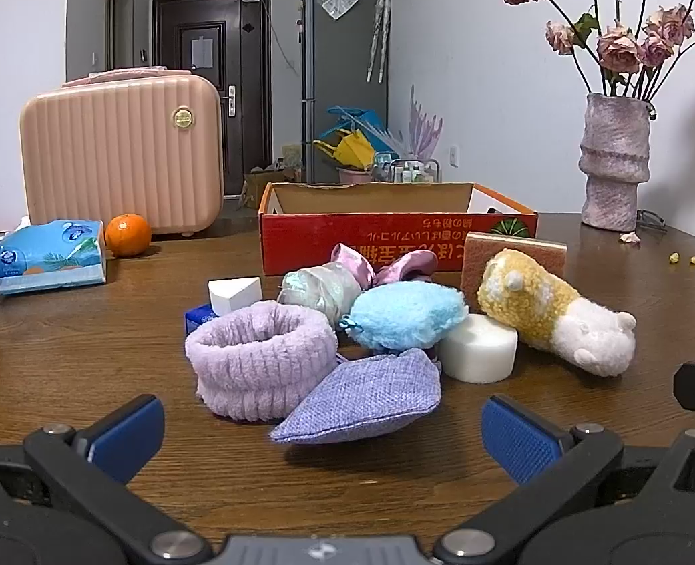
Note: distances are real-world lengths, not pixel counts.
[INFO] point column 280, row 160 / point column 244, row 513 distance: 500.5 centimeters
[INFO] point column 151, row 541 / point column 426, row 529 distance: 19.8 centimeters
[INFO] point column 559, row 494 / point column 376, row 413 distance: 17.6 centimeters
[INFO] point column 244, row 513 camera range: 23.2 centimeters
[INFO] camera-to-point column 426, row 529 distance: 22.4 centimeters
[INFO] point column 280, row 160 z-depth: 500.4 centimeters
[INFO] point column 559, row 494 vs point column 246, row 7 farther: point column 246, row 7
